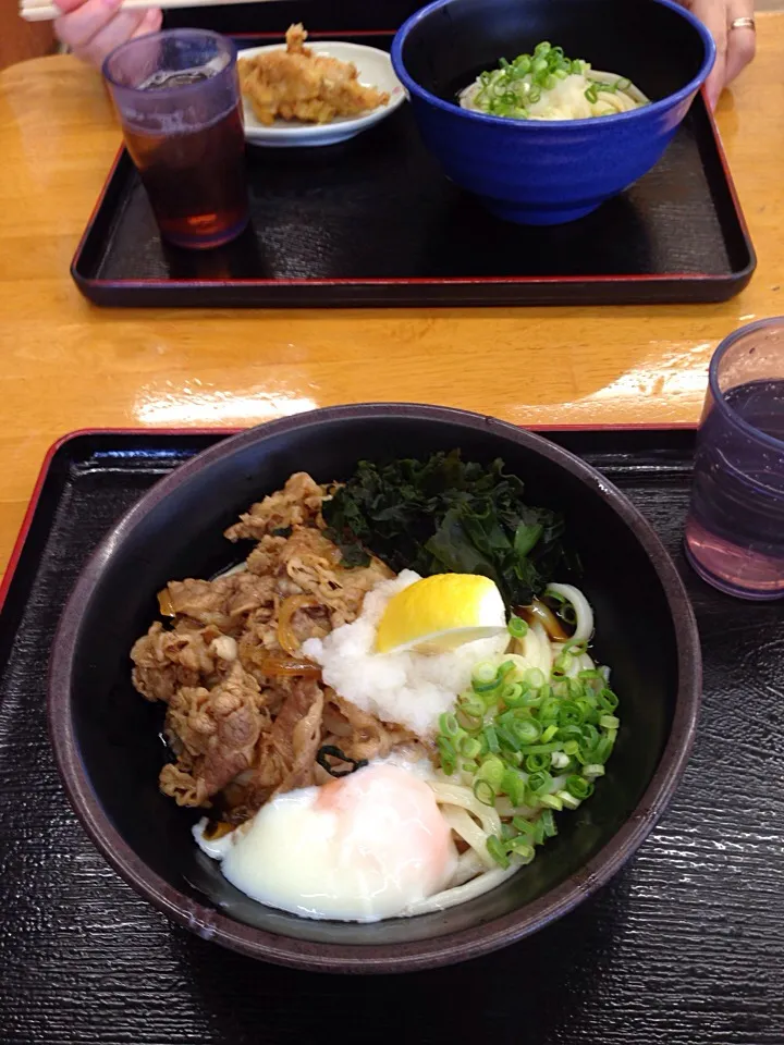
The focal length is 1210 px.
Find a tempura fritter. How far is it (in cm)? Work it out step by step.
Location: (304, 85)
Edge pixels: (240, 74), (388, 99)
Span in pixels = √((388 − 240)² + (99 − 74)²) = 150 px
Actual span ≈ 9.0 cm
Distance from the camera = focal length × actual span ÷ span in pixels = 1210 × 9.0 ÷ 150 = 72.6 cm
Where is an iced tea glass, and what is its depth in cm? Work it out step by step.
Location: (184, 132)
Edge pixels: (162, 32), (212, 245)
Span in pixels = √((212 − 162)² + (245 − 32)²) = 219 px
Actual span ≈ 11.8 cm
Distance from the camera = focal length × actual span ÷ span in pixels = 1210 × 11.8 ÷ 219 = 65.2 cm
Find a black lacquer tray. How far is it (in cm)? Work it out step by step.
Location: (420, 226)
Edge pixels: (88, 226), (747, 232)
Span in pixels = √((747 − 88)² + (232 − 226)²) = 659 px
Actual span ≈ 36.4 cm
Distance from the camera = focal length × actual span ÷ span in pixels = 1210 × 36.4 ÷ 659 = 66.8 cm
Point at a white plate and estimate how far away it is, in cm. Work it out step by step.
Location: (342, 125)
Edge pixels: (248, 138), (392, 71)
Span in pixels = √((392 − 248)² + (138 − 71)²) = 159 px
Actual span ≈ 9.6 cm
Distance from the camera = focal length × actual span ÷ span in pixels = 1210 × 9.6 ÷ 159 = 73.1 cm
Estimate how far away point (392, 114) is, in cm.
75.6
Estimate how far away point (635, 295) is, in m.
0.635
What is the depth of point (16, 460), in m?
0.593
